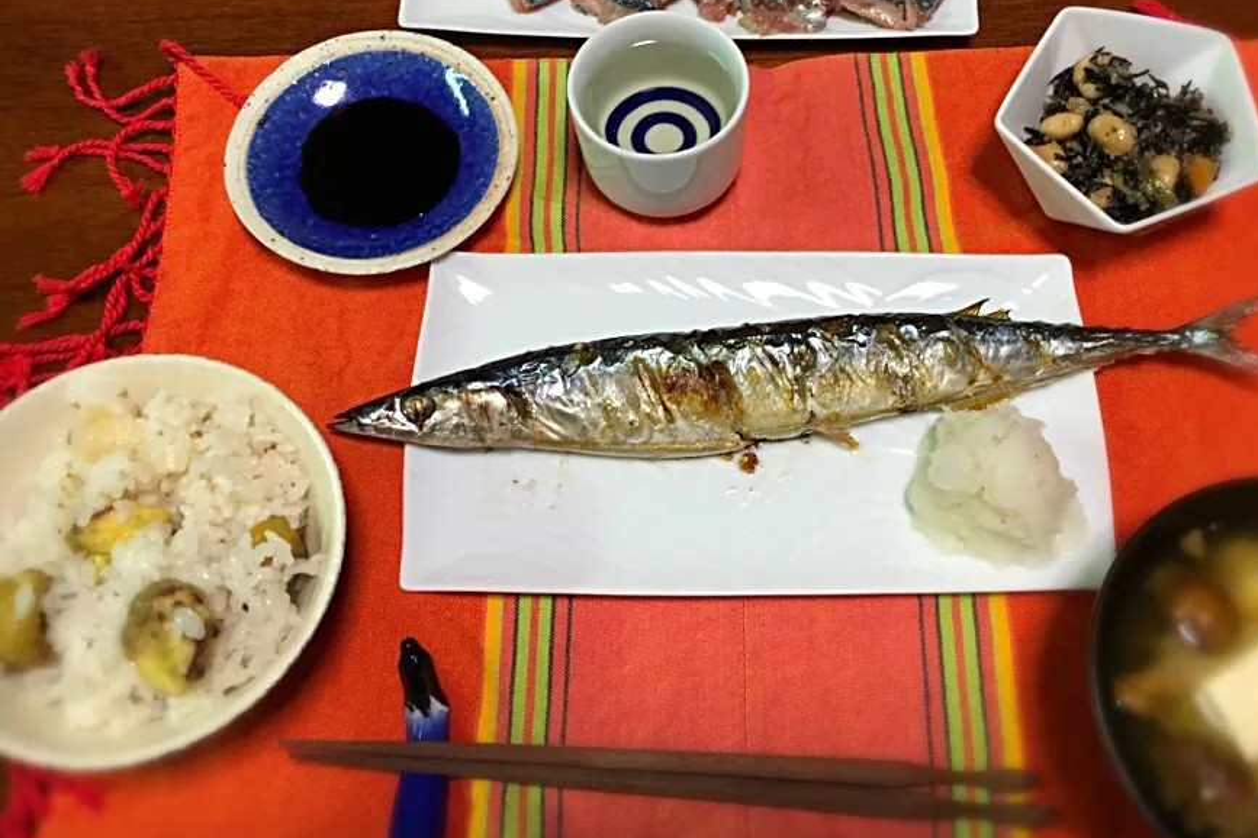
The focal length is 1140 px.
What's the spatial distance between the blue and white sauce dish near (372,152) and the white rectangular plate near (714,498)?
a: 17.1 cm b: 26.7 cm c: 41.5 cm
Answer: a: 17.1 cm
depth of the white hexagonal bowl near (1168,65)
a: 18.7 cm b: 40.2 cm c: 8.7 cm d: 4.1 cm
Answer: b: 40.2 cm
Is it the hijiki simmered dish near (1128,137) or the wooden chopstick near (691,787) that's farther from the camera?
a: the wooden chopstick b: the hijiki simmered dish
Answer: b: the hijiki simmered dish
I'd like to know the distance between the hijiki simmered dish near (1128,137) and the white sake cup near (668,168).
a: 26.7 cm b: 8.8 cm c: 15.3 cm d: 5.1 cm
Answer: c: 15.3 cm
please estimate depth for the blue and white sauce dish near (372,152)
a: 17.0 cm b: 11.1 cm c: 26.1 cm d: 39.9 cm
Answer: d: 39.9 cm
